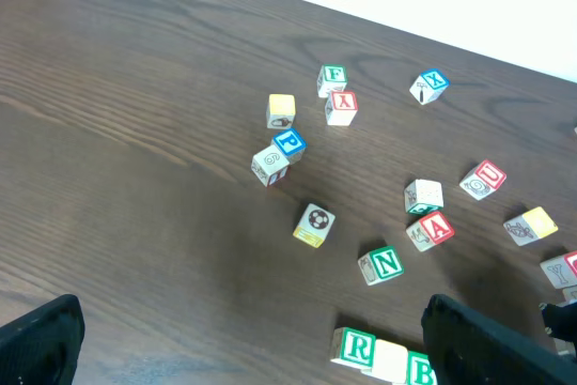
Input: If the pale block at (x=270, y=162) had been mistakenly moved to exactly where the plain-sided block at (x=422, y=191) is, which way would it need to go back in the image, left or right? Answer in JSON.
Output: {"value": "left"}
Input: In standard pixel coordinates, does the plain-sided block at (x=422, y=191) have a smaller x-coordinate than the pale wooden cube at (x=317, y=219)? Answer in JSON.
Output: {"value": "no"}
